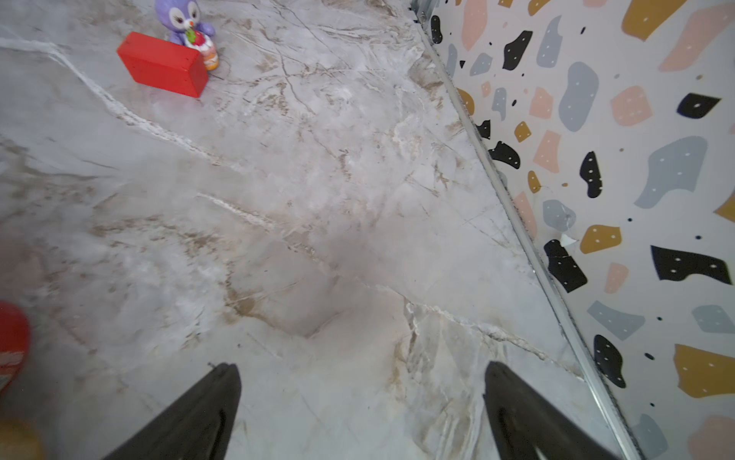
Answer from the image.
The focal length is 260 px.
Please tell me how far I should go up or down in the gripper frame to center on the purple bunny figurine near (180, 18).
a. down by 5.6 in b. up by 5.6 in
b. up by 5.6 in
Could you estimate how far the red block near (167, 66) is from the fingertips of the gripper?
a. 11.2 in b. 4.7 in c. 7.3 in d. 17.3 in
a. 11.2 in
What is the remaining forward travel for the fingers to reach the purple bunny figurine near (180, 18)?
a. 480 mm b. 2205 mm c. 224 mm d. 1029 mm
c. 224 mm
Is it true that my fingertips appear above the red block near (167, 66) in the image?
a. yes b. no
b. no
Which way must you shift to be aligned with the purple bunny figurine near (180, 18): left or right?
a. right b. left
b. left
